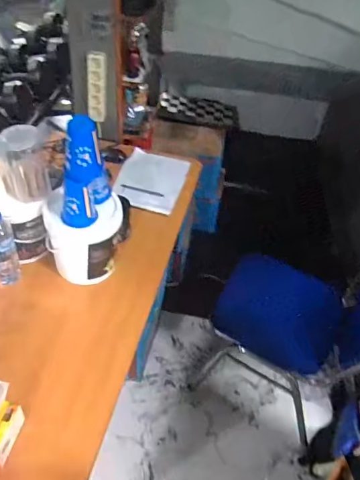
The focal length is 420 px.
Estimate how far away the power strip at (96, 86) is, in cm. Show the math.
Endpoints: (96, 51), (96, 122)
True size ≈ 27.4 cm
Apparent size = 122 - 51 = 71 px
Depth = focal length · true size / apparent size = 420 · 27.4 / 71 = 162.1 cm
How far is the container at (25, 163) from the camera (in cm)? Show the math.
Endpoints: (20, 124), (29, 202)
True size ≈ 20.3 cm
Apparent size = √((29 - 20)² + (202 - 124)²) = 79 px
Depth = focal length · true size / apparent size = 420 · 20.3 / 79 = 107.9 cm
